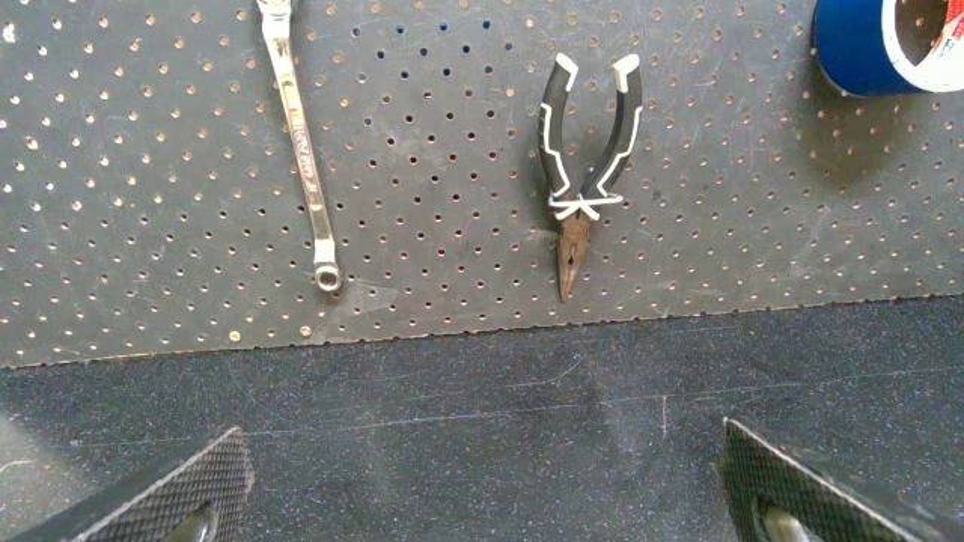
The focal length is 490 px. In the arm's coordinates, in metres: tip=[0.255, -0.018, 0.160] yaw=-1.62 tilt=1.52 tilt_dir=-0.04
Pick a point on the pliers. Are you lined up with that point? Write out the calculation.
Pliers: pixel (574, 243)
Going straight down, the gripper lands: below the picture
Offset right in the picture: about 0.052 m
Offset up in the picture: about 0.240 m
Picture right, in the arm's axes = (cos(yaw), sin(yaw)) = (cos(-1.62), sin(-1.62)) = (-0.049, -0.999)
Picture up, in the arm's axes = (-sin(yaw), cos(yaw)) = (0.999, -0.049)
Move = offset right * picture right + offset up * picture up = 0.052 * (-0.049, -0.999) + 0.240 * (0.999, -0.049) = (0.237, -0.064) m
New position = tip + move = (0.255, -0.018) + (0.237, -0.064) = (0.492, -0.082) m
Length of the move = sqrt(0.237^2 + (-0.064)^2) = 0.245 m
Lined up (within 0.02 m)? 0.245 >= 0.02, so no
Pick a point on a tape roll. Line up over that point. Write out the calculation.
Tape roll: pixel (874, 47)
Going straight down, the gripper lands: below the picture
Offset right in the picture: about 0.207 m
Offset up in the picture: about 0.242 m
Picture right, in the arm's axes = (cos(yaw), sin(yaw)) = (cos(-1.62), sin(-1.62)) = (-0.049, -0.999)
Picture up, in the arm's axes = (-sin(yaw), cos(yaw)) = (0.999, -0.049)
Move = offset right * picture right + offset up * picture up = 0.207 * (-0.049, -0.999) + 0.242 * (0.999, -0.049) = (0.232, -0.219) m
New position = tip + move = (0.255, -0.018) + (0.232, -0.219) = (0.487, -0.237) m
Length of the move = sqrt(0.232^2 + (-0.219)^2) = 0.319 m
Lined up before the move (within 0.02 m)? 0.319 >= 0.02, so no
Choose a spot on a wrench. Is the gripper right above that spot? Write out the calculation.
Wrench: pixel (297, 143)
Going straight down, the gripper lands: below the picture
Offset right in the picture: about -0.122 m
Offset up in the picture: about 0.222 m
Picture right, in the arm's axes = (cos(yaw), sin(yaw)) = (cos(-1.62), sin(-1.62)) = (-0.049, -0.999)
Picture up, in the arm's axes = (-sin(yaw), cos(yaw)) = (0.999, -0.049)
Move = offset right * picture right + offset up * picture up = -0.122 * (-0.049, -0.999) + 0.222 * (0.999, -0.049) = (0.228, 0.111) m
New position = tip + move = (0.255, -0.018) + (0.228, 0.111) = (0.483, 0.093) m
Length of the move = sqrt(0.228^2 + 0.111^2) = 0.254 m
Lined up (within 0.02 m)? 0.254 >= 0.02, so no
